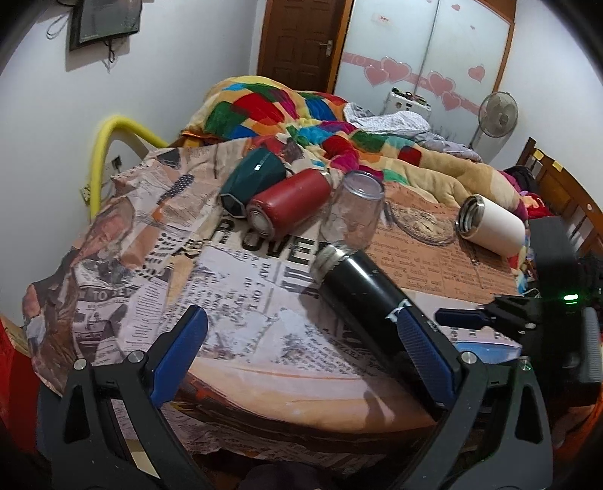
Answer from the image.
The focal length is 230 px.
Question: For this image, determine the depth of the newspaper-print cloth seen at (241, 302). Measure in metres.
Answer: About 0.235 metres from the camera.

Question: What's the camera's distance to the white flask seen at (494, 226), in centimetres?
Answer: Estimated at 28.7 centimetres.

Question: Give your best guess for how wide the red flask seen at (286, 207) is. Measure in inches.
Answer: I'd say 2.4 inches.

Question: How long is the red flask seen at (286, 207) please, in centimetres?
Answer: Maybe 12.4 centimetres.

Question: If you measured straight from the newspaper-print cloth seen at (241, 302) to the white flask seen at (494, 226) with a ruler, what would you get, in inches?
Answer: Roughly 15.7 inches.

